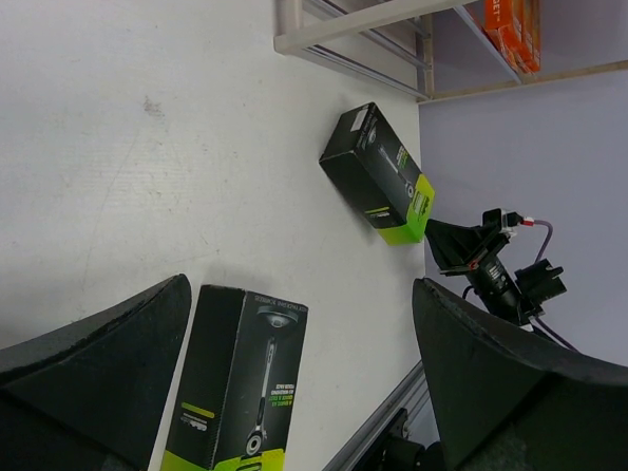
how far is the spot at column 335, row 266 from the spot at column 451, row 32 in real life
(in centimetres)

53.4 centimetres.

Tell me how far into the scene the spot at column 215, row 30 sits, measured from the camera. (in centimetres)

37.9 centimetres.

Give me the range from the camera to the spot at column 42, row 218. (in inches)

10.3 inches.

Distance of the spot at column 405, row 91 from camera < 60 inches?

Yes.

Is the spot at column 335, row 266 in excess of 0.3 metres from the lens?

Yes.

